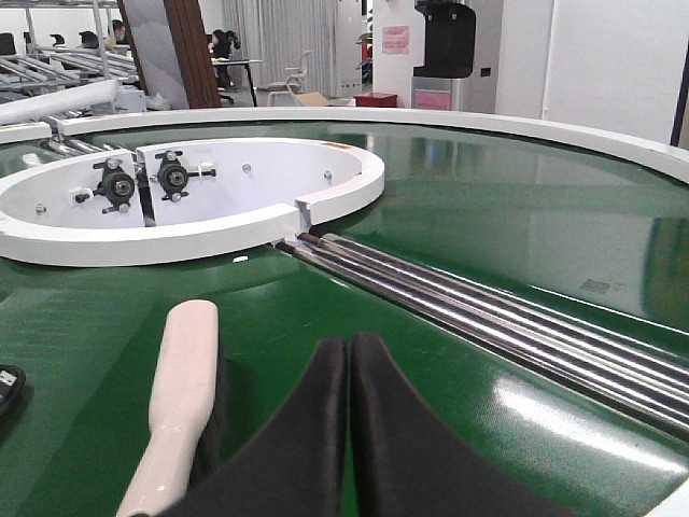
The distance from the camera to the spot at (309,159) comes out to 1.099 m.
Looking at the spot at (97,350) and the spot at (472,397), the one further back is the spot at (97,350).
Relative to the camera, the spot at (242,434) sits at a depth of 0.357 m.
